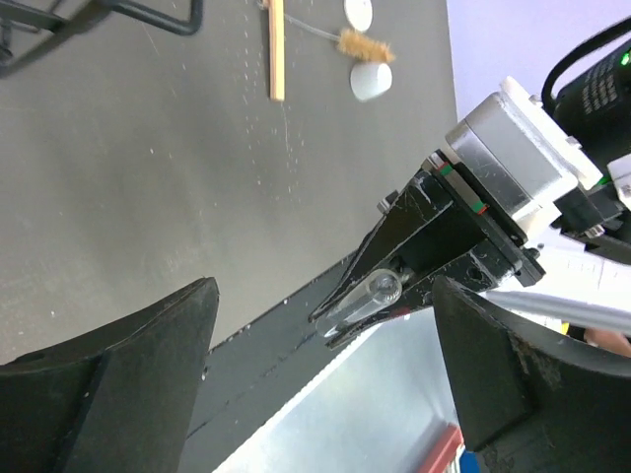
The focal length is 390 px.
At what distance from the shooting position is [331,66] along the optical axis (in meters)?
0.452

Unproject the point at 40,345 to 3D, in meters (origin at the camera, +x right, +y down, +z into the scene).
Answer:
(-0.199, 0.077, 0.271)

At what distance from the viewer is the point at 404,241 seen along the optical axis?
0.201 metres

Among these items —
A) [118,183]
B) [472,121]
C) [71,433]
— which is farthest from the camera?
[118,183]

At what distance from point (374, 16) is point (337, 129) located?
0.167 meters

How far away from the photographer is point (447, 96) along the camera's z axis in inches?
26.22

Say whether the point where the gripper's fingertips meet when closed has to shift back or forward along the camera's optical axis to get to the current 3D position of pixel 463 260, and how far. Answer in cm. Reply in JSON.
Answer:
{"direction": "forward", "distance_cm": 3.1}

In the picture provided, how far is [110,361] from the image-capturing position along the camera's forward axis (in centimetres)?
7.7

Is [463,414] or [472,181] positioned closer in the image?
[463,414]

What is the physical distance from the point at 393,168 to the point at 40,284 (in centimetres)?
44.8

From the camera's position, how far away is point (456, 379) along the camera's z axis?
12.0 cm

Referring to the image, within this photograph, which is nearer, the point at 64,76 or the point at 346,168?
the point at 64,76

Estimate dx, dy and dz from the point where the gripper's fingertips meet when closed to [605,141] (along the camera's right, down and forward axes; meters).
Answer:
(0.135, -0.065, 0.033)

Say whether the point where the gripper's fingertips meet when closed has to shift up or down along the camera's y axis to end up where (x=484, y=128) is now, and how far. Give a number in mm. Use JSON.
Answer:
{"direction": "up", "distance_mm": 56}

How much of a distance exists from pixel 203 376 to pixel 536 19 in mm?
715

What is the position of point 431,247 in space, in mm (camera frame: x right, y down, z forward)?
(58, 6, 200)

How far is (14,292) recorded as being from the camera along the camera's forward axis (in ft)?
0.844

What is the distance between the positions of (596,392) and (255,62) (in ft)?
1.274

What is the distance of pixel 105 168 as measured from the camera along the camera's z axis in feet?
0.951

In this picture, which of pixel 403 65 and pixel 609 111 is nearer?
pixel 609 111

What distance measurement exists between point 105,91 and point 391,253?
244 mm

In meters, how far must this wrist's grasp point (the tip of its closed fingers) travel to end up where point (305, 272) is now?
0.306

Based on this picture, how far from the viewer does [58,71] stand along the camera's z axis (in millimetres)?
262

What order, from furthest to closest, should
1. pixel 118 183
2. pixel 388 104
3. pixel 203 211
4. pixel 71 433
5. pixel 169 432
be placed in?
pixel 388 104 > pixel 203 211 > pixel 118 183 > pixel 169 432 > pixel 71 433

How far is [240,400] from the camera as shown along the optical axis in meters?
0.399

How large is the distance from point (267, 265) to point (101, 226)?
0.169m

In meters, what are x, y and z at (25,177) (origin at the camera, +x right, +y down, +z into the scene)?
(-0.198, -0.040, 0.255)
